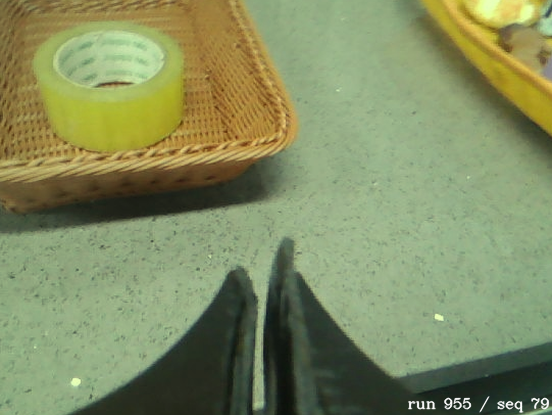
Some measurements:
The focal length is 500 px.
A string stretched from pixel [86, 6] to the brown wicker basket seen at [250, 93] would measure ten inches.
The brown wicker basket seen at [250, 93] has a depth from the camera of sixteen inches.
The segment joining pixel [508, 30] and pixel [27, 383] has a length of twenty-two inches.
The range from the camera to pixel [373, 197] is sixteen inches.
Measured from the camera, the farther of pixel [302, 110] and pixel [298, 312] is pixel [302, 110].
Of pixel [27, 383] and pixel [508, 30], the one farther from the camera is pixel [508, 30].
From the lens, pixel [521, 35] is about twenty-two inches away.
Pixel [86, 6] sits twenty-one inches from the camera.
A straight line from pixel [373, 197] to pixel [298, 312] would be thirteen inches long.
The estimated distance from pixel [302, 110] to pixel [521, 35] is eleven inches.
